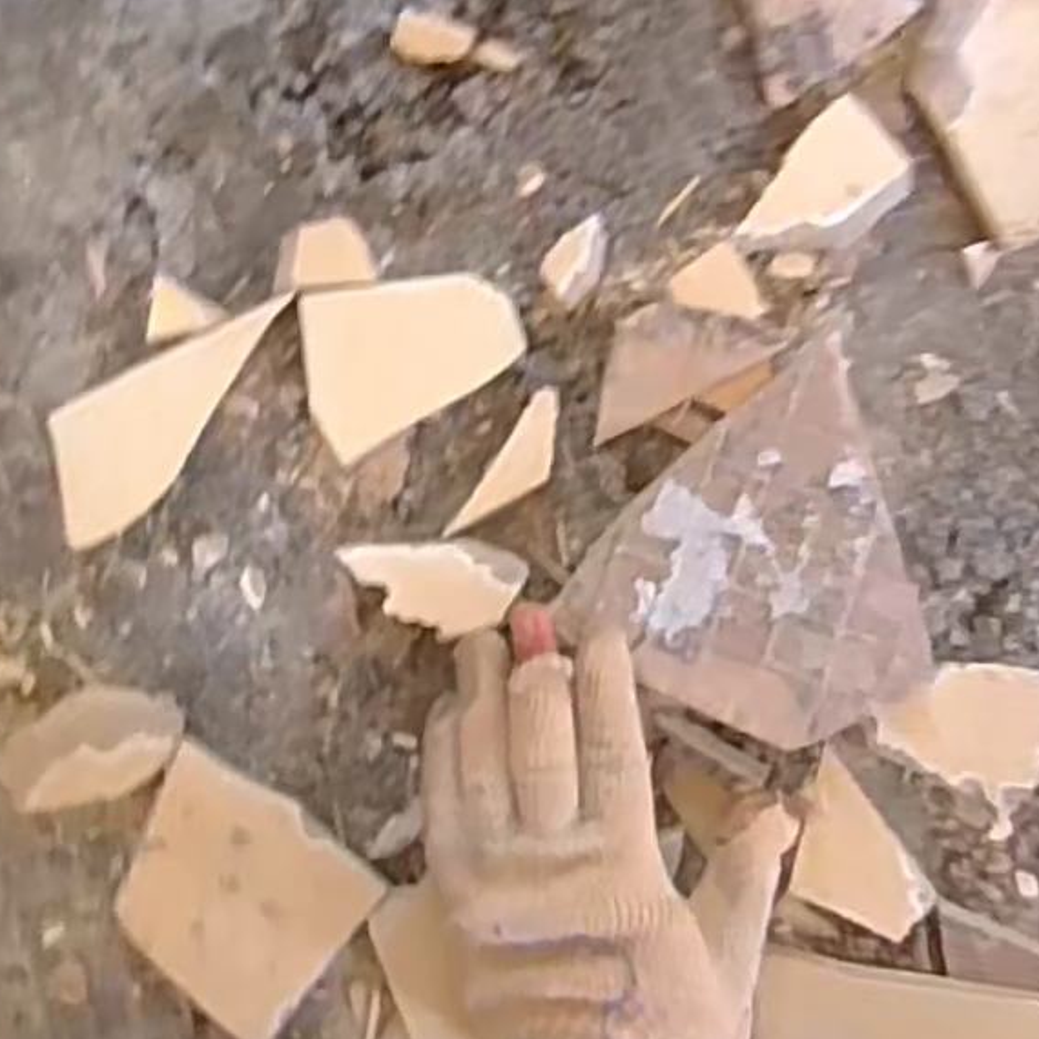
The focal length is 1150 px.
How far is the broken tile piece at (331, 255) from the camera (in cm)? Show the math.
Endpoints: (276, 268), (377, 268)
Physical size ≈ 4.4 cm
Apparent size = 377 − 276 = 101 px
Depth = focal length × physical size / apparent size = 1150 × 4.4 / 101 = 50.1 cm
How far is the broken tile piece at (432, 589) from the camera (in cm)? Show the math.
Endpoints: (350, 576), (527, 566)
Physical size ≈ 7.5 cm
Apparent size = √((527 − 350)² + (576 − 566)²) = 177 px
Depth = focal length × physical size / apparent size = 1150 × 7.5 / 177 = 48.7 cm
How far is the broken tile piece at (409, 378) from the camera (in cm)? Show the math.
Endpoints: (311, 416), (510, 298)
Physical size ≈ 9.9 cm
Apparent size = √((510 − 311)² + (416 − 298)²) = 231 px
Depth = focal length × physical size / apparent size = 1150 × 9.9 / 231 = 49.3 cm
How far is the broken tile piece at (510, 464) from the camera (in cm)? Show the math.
Endpoints: (550, 386), (451, 537)
Physical size ≈ 7.7 cm
Apparent size = √((550 − 451)² + (537 − 386)²) = 181 px
Depth = focal length × physical size / apparent size = 1150 × 7.7 / 181 = 48.9 cm
